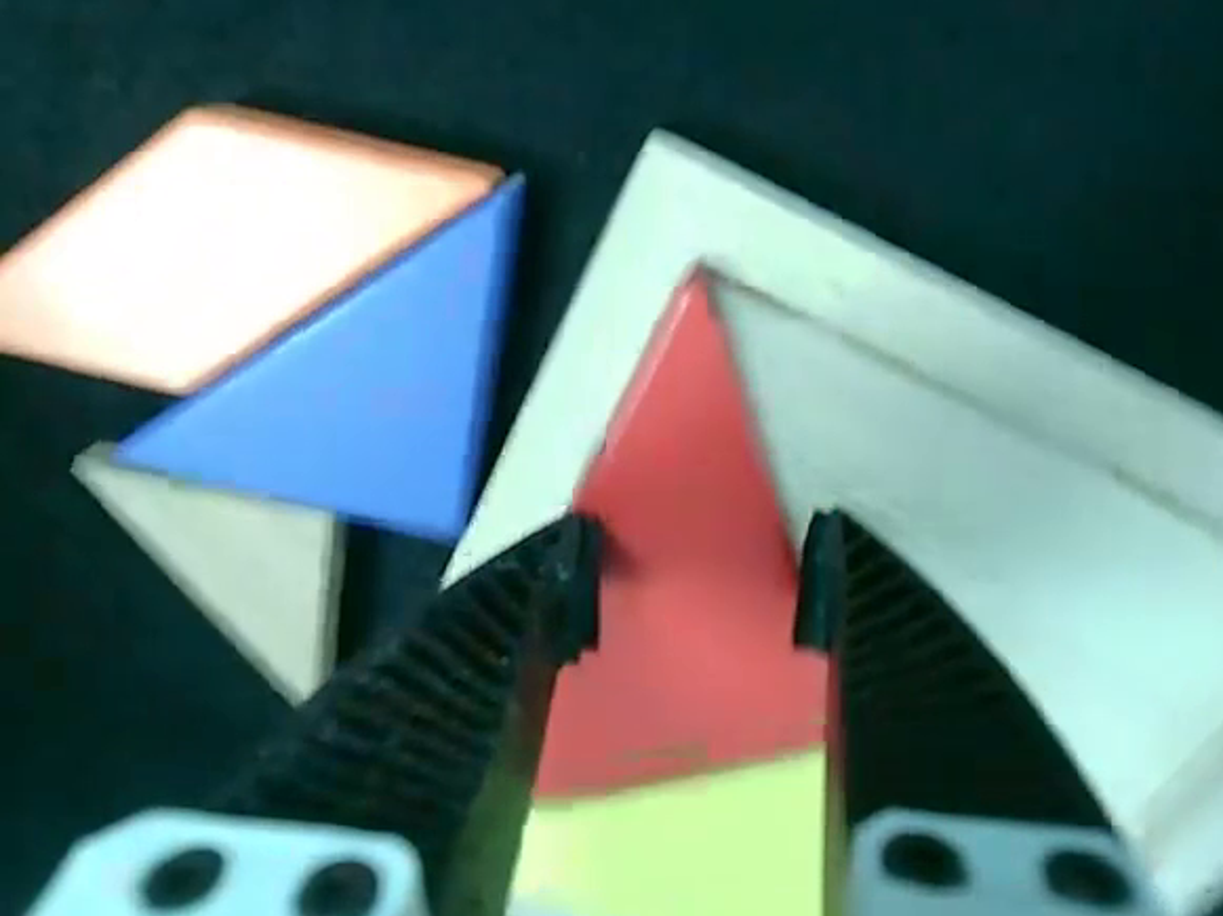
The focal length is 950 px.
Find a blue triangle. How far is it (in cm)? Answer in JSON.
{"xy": [369, 411], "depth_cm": 12.4}
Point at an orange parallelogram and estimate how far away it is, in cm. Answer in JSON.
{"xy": [213, 232], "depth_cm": 11.7}
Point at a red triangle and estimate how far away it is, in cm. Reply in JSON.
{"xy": [674, 411], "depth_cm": 12.2}
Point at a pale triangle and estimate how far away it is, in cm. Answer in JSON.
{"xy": [243, 559], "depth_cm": 13.3}
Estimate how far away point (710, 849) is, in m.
0.155
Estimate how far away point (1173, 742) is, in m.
0.142
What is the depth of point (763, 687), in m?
0.140
